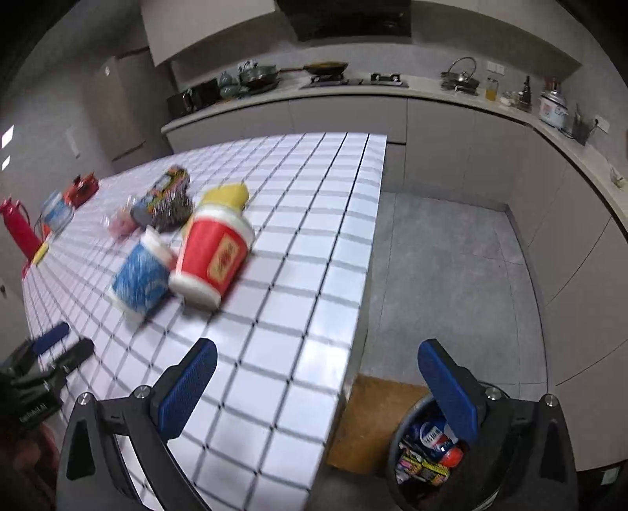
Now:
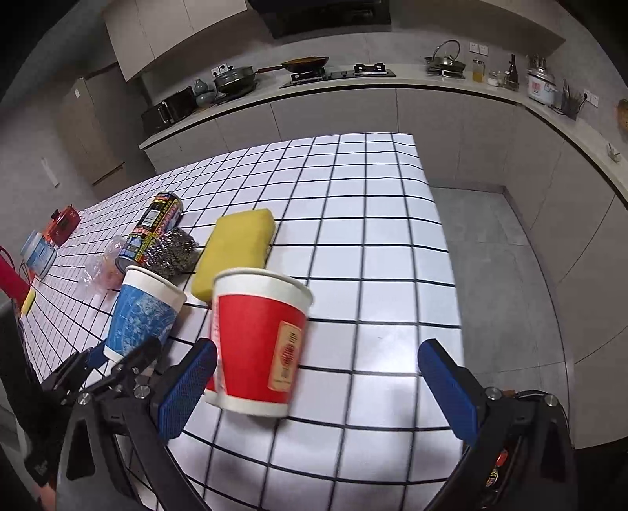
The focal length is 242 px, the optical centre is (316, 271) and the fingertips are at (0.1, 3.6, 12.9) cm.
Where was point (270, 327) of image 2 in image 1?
[217, 237]
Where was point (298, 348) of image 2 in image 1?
[234, 260]
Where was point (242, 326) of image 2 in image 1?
[201, 235]
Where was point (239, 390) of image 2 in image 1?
[188, 271]
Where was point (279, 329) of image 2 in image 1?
[222, 238]
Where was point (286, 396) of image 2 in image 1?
[218, 287]
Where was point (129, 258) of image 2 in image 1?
[142, 208]
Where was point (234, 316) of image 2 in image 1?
[198, 230]
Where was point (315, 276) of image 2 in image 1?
[267, 227]
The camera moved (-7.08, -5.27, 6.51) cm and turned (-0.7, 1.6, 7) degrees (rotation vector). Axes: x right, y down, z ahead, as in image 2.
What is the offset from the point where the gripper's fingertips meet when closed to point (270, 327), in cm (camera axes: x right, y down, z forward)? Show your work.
Same point in image 1: (217, 237)
Lens distortion: small
Without the rotation = (217, 237) rotated by (0.7, -1.6, -7) degrees = (205, 246)
Disparity in y = 246 - 327 = -81 px
Pixels from centre = 246 - 271 = -25 px
Depth = (focal length * move down - pixels from centre * move ahead) / disparity = (242 * (-5.27) - (-25) * 6.51) / (-81) = (-1275.34 - (-162.75)) / (-81) = -1112.59 / (-81) = 13.7 cm
Right of the camera = (x - centre x) * depth / focal length = (270 - 316) * 13.7 / 242 = -2.6 cm
Down from the camera = (y - centre y) * depth / focal length = (327 - 271) * 13.7 / 242 = 3.2 cm
Offset = (right, down, depth) - fingertips = (-2.6, 3.2, 13.7) - (0.1, 3.6, 12.9) = (-2.7, -0.4, 0.8) cm
Between the fingers? maybe
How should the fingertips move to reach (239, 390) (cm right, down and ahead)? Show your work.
Same point in image 1: (188, 271)
Lens distortion: too large to triangulate
Estimated depth ~ 11.3 cm
Right of the camera ~ -4.1 cm
Down from the camera ~ 6.4 cm
Offset = (right, down, depth) - fingertips = (-4.1, 6.4, 11.3) - (0.1, 3.6, 12.9) = (-4.2, 2.8, -1.6) cm
Between the fingers? no
